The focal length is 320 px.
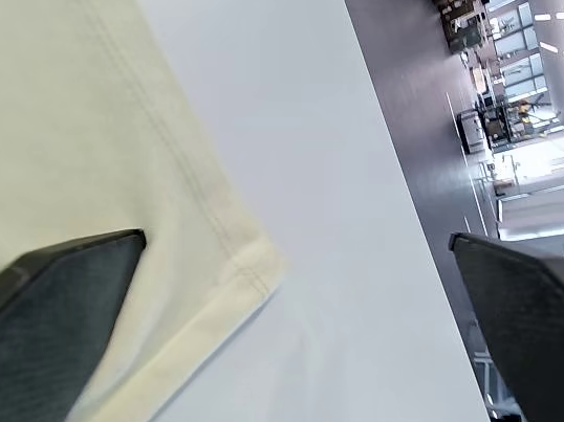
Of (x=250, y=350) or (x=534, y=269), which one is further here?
(x=250, y=350)

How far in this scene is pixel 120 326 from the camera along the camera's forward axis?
83 millimetres

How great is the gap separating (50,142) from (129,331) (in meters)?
0.054

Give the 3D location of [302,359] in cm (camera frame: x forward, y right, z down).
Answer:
(14.4, 0.9, 6.8)

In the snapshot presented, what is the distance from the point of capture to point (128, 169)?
0.336 ft

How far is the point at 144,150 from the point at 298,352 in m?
0.105

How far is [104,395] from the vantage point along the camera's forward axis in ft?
0.268

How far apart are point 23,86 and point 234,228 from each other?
0.245ft

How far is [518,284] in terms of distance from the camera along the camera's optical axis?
6.4 centimetres

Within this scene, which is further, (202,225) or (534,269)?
(202,225)

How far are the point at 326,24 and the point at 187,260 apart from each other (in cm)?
22.4

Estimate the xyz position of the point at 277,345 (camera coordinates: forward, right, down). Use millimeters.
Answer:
(134, -2, 57)

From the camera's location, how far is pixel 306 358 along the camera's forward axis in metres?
0.147

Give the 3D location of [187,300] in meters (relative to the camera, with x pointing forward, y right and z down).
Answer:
(0.107, -0.031, 0.030)

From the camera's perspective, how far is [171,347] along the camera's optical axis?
0.326 ft

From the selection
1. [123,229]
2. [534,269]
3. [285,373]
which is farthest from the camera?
[285,373]

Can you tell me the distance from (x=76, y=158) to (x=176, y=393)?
0.243ft

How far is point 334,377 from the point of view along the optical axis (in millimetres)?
160

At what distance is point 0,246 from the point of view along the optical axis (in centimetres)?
7.6

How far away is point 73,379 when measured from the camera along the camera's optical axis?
0.225 ft

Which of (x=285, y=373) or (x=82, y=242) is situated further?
(x=285, y=373)

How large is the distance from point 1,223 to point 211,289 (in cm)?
6.0

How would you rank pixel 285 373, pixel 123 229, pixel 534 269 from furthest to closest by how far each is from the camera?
pixel 285 373 > pixel 123 229 > pixel 534 269
